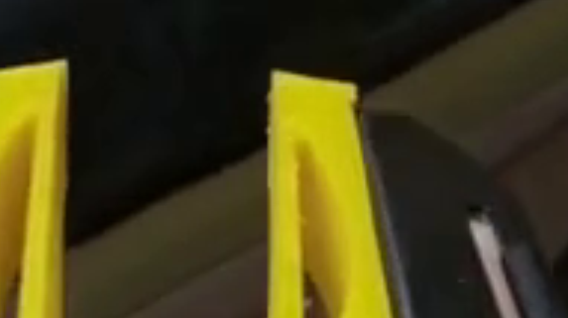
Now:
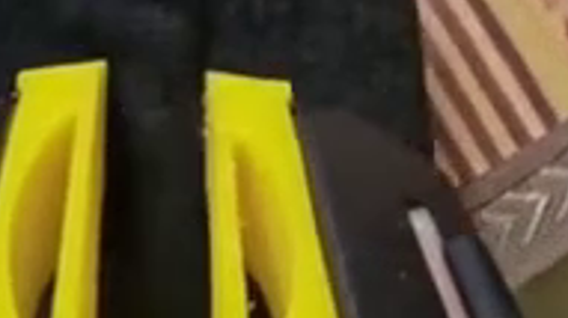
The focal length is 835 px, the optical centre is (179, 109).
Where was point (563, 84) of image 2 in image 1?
out of view
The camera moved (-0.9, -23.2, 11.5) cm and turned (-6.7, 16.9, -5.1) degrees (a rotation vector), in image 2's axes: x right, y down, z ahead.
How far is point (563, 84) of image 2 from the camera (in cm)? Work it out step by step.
In image 1: out of view, so can't triangulate
Estimated depth ≈ 27.9 cm
